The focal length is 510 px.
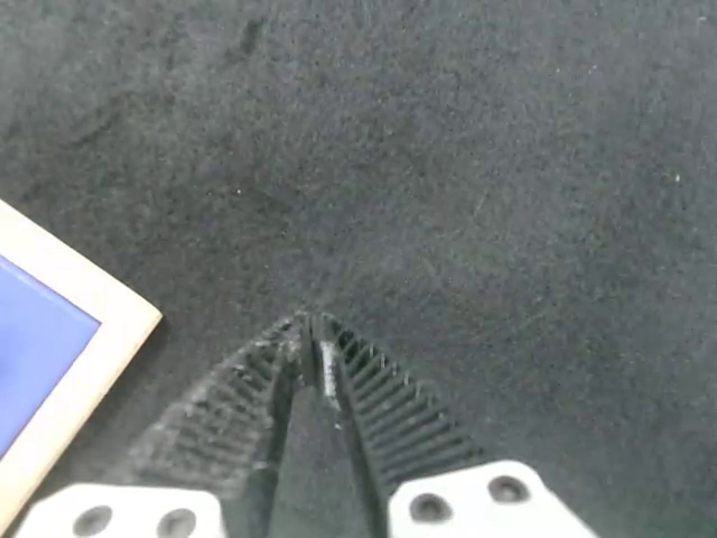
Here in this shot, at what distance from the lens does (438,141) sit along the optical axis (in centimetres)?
15.0

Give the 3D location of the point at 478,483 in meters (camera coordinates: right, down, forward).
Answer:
(0.019, 0.033, 0.077)

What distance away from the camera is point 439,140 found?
15.1 cm

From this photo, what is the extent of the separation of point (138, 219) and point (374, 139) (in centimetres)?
7.1

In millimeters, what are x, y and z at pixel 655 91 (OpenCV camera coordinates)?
(93, -52, 157)

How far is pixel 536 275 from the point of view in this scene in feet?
0.505

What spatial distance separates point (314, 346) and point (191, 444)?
4.6cm

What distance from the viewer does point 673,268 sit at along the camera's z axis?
0.158 meters

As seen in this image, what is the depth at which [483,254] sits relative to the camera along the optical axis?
0.499ft

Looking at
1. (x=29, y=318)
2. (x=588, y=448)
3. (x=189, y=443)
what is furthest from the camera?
(x=588, y=448)

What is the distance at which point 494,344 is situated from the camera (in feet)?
0.501

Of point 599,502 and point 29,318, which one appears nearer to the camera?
point 29,318

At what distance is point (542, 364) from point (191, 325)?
0.104m

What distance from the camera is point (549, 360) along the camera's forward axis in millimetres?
154

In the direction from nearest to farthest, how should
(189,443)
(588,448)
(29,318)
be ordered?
(189,443), (29,318), (588,448)

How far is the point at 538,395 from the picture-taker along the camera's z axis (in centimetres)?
15.4

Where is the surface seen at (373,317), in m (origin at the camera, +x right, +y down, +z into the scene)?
(0.006, 0.017, 0.149)

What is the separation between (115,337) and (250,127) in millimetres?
69

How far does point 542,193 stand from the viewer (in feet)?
0.505

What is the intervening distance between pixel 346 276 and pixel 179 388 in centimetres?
5.7

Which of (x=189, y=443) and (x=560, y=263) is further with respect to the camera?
(x=560, y=263)

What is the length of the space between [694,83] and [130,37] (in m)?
0.169
